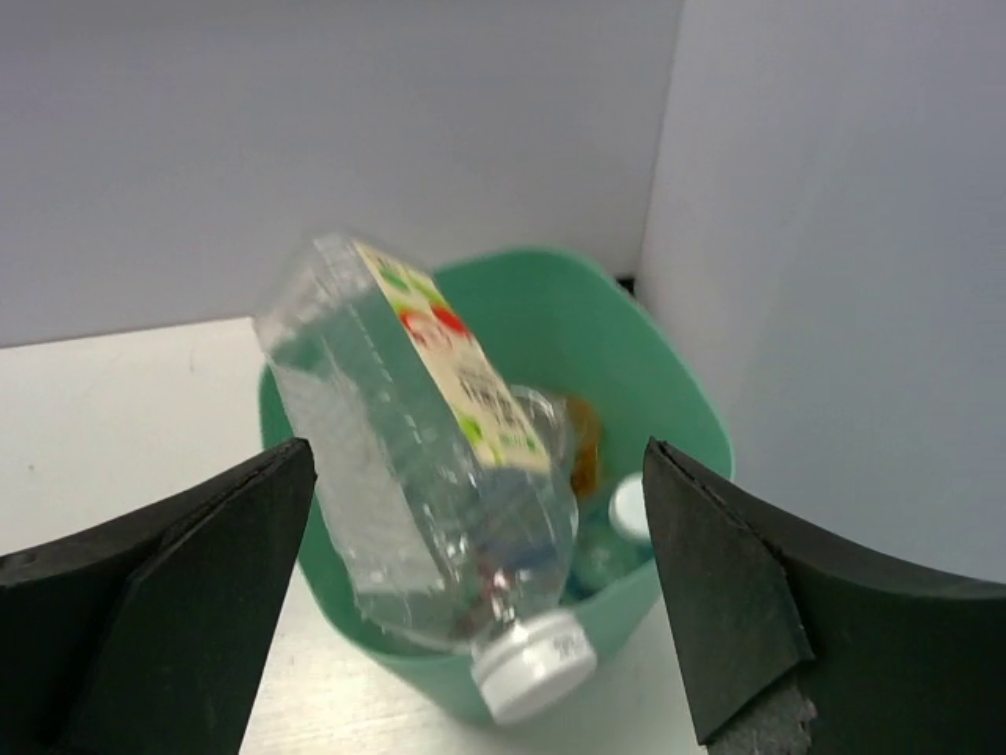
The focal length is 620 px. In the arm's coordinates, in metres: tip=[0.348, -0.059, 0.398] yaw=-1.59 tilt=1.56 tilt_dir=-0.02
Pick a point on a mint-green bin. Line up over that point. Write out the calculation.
Mint-green bin: at (557, 326)
Where the gripper would land: (523, 735)
Error right in the picture: about 0.030 m
Error up in the picture: about 0.198 m
Picture right, in the arm's axes = (cos(yaw), sin(yaw)) = (cos(-1.59), sin(-1.59)) = (-0.019, -1.000)
Picture up, in the arm's axes = (-sin(yaw), cos(yaw)) = (1.000, -0.019)
Move = error right * picture right + error up * picture up = 0.030 * (-0.019, -1.000) + 0.198 * (1.000, -0.019) = (0.197, -0.034) m
New position = tip + move = (0.348, -0.059) + (0.197, -0.034) = (0.545, -0.093) m
Distance to move = sqrt(0.197^2 + (-0.034)^2) = 0.200 m
Lined up before moving (within 0.02 m)? 0.200 >= 0.02, so no
